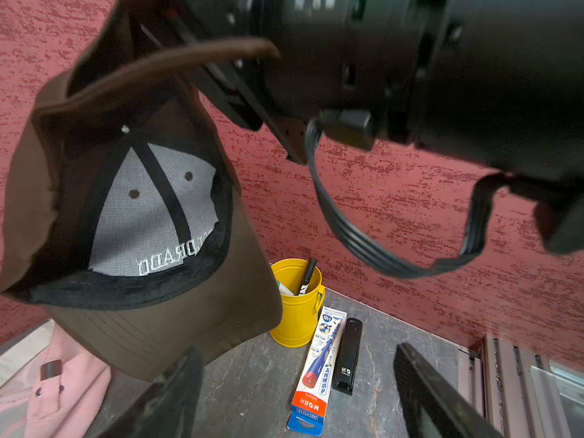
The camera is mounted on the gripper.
the black marker seen at (311,262) left/right from fingers: 0.025 m to the right
forward reach from the jaw tips to the black marker seen at (311,262): 0.294 m
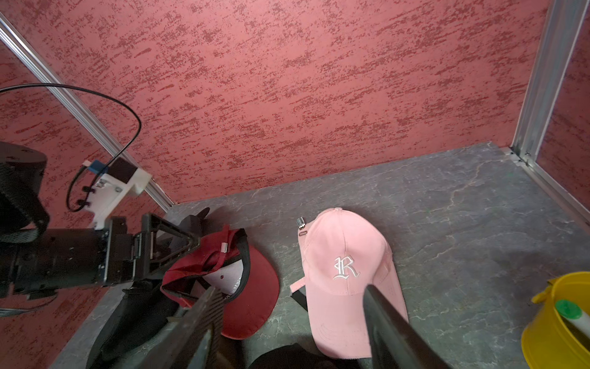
the brim seen at (246,313) left/right from fingers: 0.088 m to the left
forward reach from the jaw tips to the brim seen at (246,313): 0.189 m
